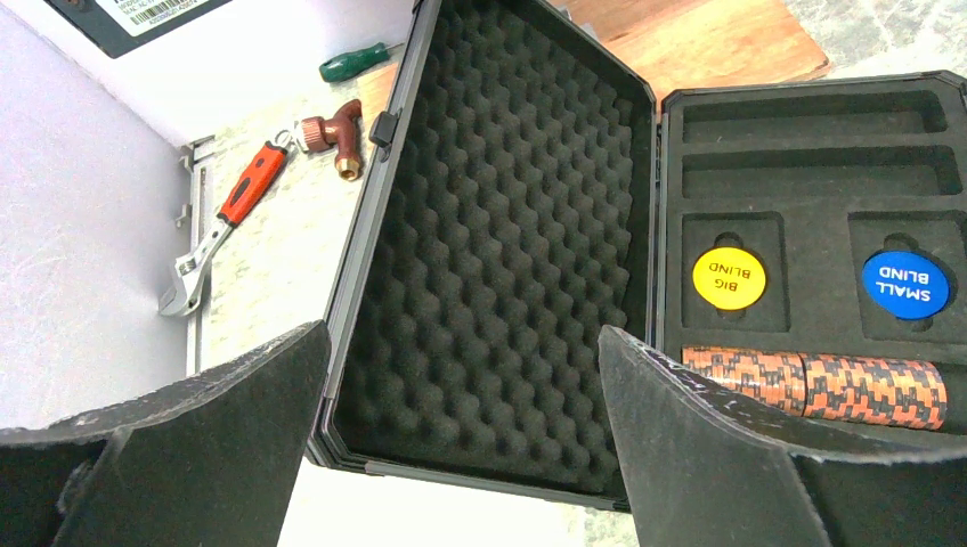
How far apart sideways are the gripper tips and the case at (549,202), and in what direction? Right by 4.9 centimetres.
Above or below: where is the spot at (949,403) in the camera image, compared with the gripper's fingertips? Below.
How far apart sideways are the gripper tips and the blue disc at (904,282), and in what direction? Right by 28.4 centimetres.
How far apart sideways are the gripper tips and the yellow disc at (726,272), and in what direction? Right by 18.2 centimetres.
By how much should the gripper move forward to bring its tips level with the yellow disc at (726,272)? 14.8 centimetres.
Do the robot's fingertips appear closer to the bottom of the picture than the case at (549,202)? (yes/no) Yes.
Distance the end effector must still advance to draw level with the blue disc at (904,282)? 12.2 centimetres.
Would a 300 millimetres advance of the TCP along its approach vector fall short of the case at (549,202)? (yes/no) No.
